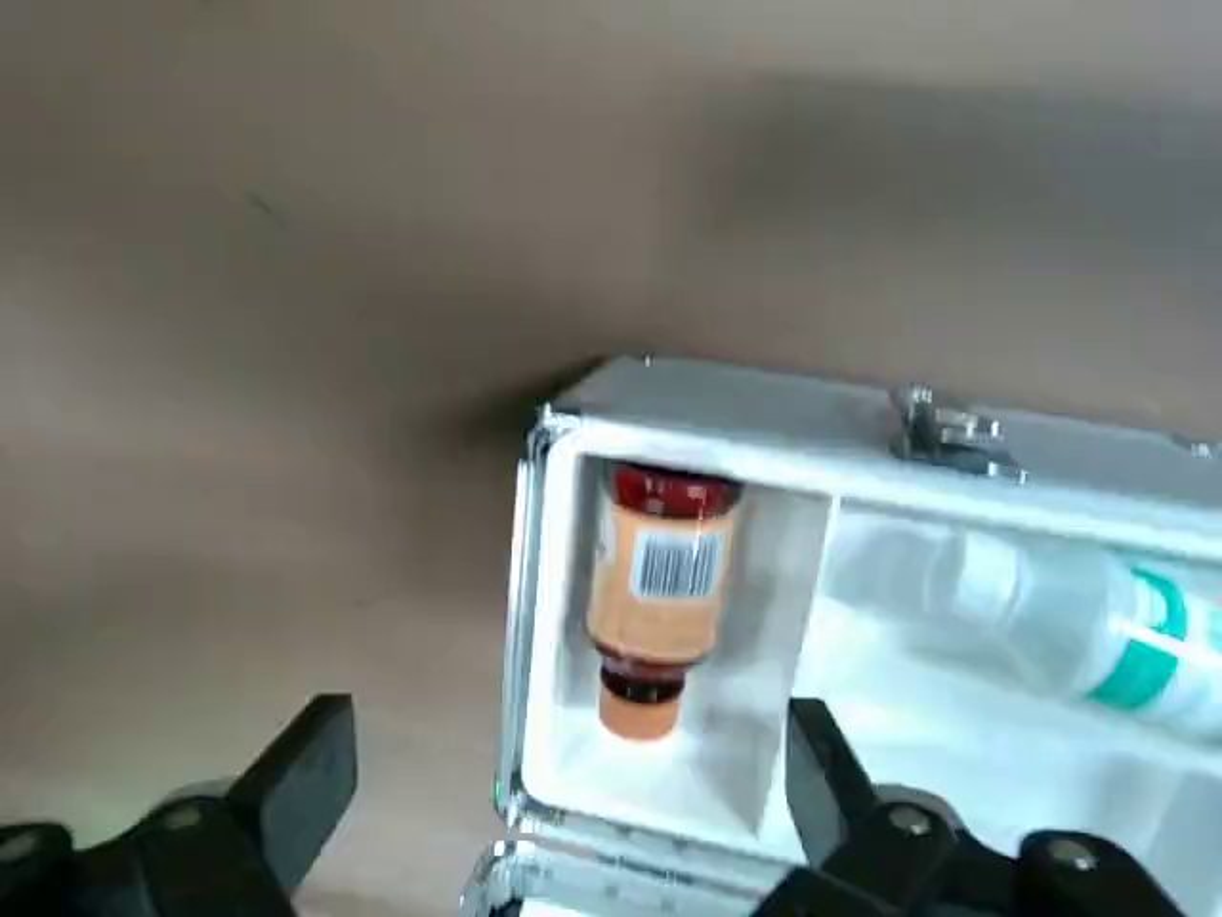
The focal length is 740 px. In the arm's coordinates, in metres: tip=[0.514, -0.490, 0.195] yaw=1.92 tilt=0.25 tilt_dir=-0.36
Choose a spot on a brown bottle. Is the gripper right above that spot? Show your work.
Brown bottle: at (650, 627)
Going straight down, the gripper lands at: (631, 559)
Error right in the image: about 0.005 m
Error up in the image: about -0.023 m
Image right, in the arm's axes = (cos(yaw), sin(yaw)) = (cos(1.92), sin(1.92)) = (-0.342, 0.940)
Image up, in the arm's axes = (-sin(yaw), cos(yaw)) = (-0.940, -0.342)
Move = error right * image right + error up * image up = 0.005 * (-0.342, 0.940) + (-0.023) * (-0.940, -0.342) = (0.020, 0.013) m
New position = tip + move = (0.514, -0.490) + (0.020, 0.013) = (0.534, -0.477) m
Length of the move = sqrt(0.020^2 + 0.013^2) = 0.024 m
Lined up (within 0.02 m)? 0.024 >= 0.02, so no
